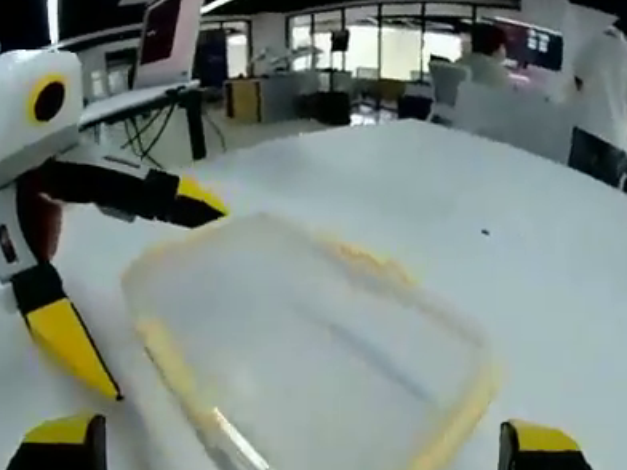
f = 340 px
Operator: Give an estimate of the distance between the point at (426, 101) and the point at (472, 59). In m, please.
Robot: The distance is about 1.919 m.
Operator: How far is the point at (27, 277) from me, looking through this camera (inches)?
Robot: Its depth is about 4.3 in.
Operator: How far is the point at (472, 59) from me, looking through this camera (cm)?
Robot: The point at (472, 59) sits about 188.9 cm away.
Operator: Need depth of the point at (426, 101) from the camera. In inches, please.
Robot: About 147.1 in from the camera.
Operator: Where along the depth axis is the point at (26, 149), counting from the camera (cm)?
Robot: 12.7 cm from the camera.
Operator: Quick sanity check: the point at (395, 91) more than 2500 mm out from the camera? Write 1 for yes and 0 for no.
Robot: 1
